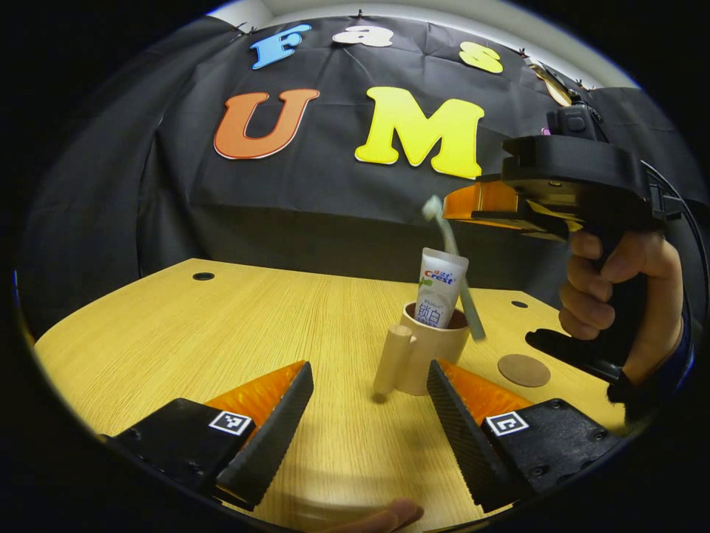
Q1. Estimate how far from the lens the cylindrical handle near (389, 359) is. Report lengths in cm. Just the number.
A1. 16.9

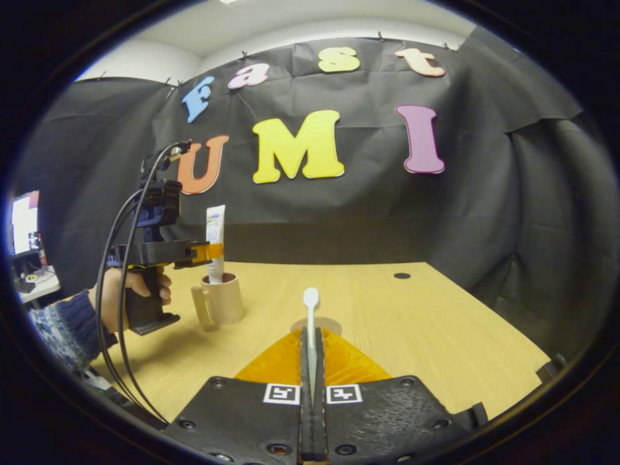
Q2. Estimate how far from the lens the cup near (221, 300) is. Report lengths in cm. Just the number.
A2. 30.6

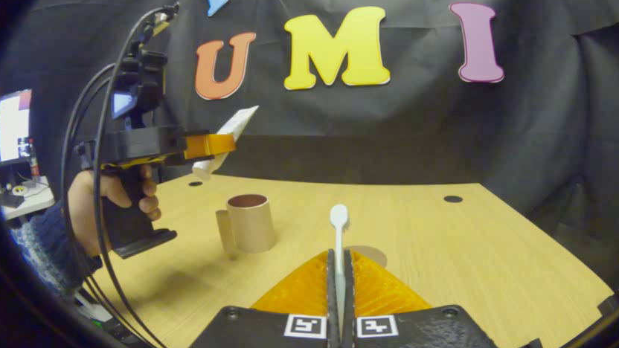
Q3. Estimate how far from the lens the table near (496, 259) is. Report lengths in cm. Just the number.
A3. 25.6

